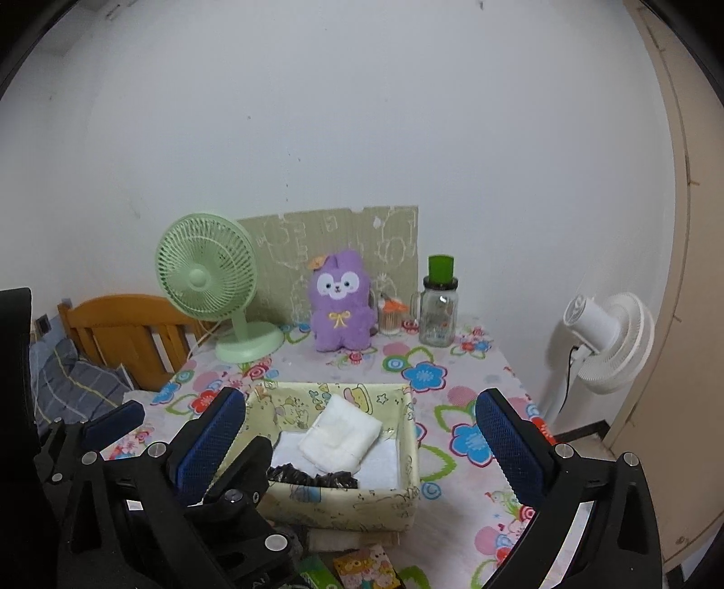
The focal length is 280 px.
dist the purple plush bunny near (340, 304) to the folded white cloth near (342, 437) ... 0.313 meters
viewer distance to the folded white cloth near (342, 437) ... 0.297 meters
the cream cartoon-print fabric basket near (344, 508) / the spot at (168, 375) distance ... 0.888 meters
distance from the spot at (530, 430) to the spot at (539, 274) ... 0.721 meters
